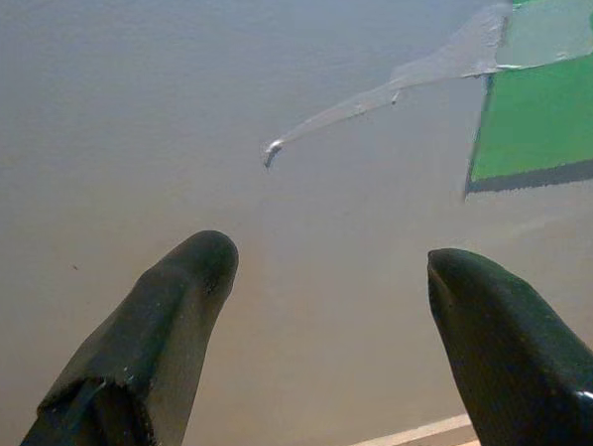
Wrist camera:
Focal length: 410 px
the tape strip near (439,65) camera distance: 29.5 centimetres
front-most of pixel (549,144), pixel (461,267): Pixel (461,267)
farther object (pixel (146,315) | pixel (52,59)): Pixel (52,59)
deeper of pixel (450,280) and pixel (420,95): Pixel (420,95)
